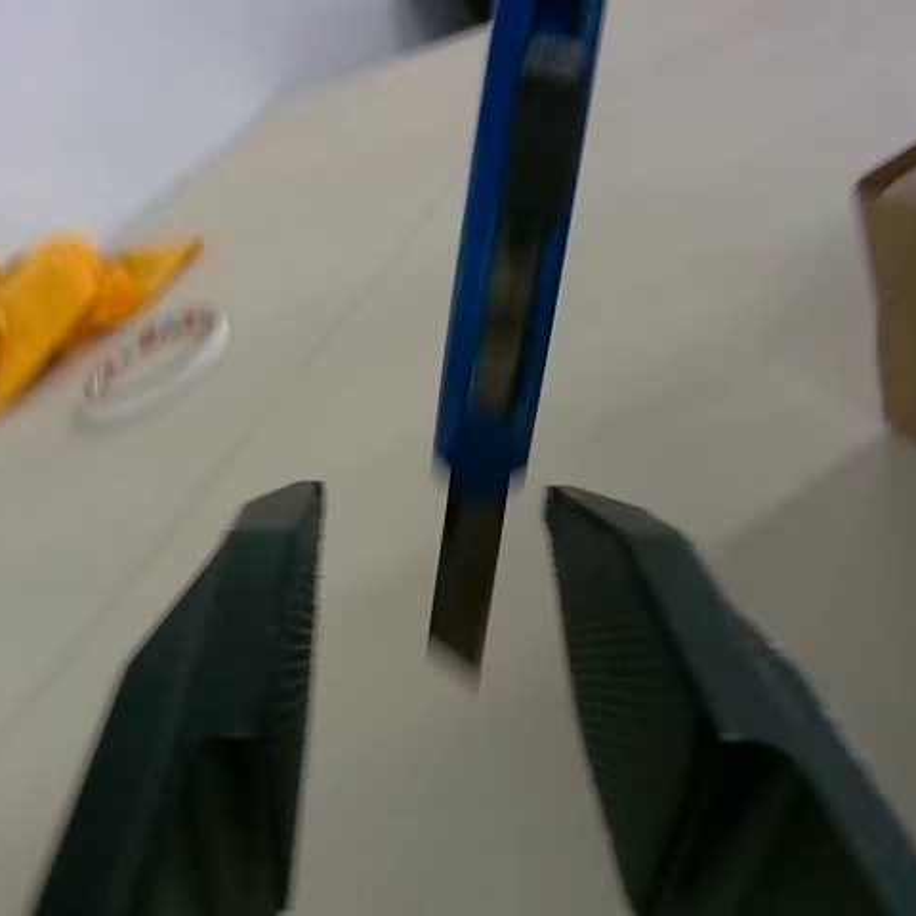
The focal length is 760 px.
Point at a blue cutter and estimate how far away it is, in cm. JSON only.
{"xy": [546, 39], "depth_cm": 8.1}
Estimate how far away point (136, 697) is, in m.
0.07
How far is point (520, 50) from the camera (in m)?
0.08
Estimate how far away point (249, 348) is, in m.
0.41
